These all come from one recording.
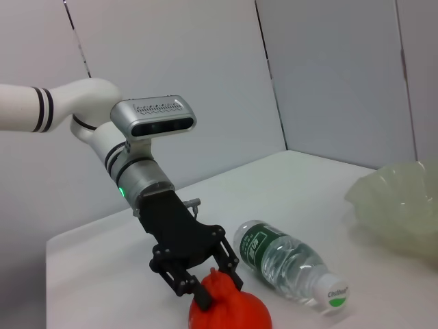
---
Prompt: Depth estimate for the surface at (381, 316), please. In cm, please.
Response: 41.1 centimeters

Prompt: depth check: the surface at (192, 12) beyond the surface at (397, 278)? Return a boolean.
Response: True

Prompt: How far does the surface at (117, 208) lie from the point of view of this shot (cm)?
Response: 94.6 centimeters

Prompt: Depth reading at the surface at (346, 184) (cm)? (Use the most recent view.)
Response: 74.9 centimeters

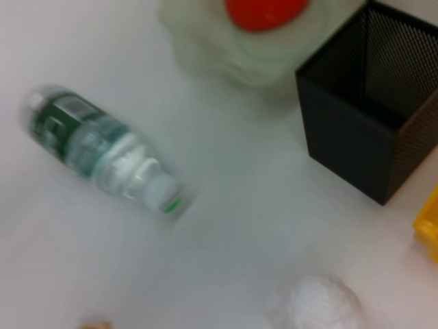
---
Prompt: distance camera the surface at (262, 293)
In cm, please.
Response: 30.2 centimeters

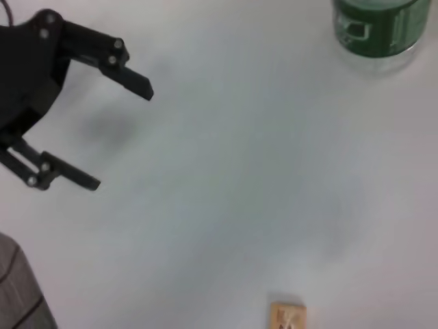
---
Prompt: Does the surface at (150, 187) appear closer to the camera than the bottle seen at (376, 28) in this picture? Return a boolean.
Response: False

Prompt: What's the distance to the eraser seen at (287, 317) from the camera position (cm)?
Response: 27.3 centimeters

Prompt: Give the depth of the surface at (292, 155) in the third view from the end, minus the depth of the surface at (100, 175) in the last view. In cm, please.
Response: 65.2 centimeters

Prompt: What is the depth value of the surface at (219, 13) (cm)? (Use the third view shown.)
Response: 36.2 centimeters

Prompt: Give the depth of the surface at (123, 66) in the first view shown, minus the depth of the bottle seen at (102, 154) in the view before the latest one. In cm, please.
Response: 56.1 centimeters

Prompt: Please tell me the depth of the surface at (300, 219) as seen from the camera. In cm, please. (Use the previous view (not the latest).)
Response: 32.1 centimeters

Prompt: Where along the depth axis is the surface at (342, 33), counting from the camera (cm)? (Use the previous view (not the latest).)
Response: 26.2 centimeters

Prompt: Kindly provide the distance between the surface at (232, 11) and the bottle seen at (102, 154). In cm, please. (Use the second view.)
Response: 19.1 centimeters

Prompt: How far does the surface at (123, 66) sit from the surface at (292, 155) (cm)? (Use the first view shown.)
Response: 44.1 centimeters

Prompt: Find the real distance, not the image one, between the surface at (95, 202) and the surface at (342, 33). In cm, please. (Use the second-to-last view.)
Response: 25.1 centimeters

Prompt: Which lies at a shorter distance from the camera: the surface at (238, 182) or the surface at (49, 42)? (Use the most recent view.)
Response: The surface at (49, 42)

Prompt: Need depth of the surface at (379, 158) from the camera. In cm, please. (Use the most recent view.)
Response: 28.7 centimeters

